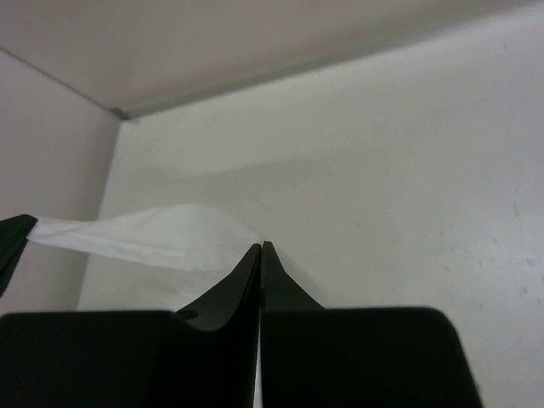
From the camera, how far is the spot at <400, 256> (cm)?
=> 40.8 centimeters.
The spot at <282, 102> from the spot at <223, 189>, distance (cm)?
=> 18.3 centimeters.
I want to know how far the spot at <412, 252> is from the camera. In cm, please.
=> 40.3 centimeters.
Could you estimate how far the spot at <223, 189> is from the camera (cm)?
=> 58.9 centimeters.
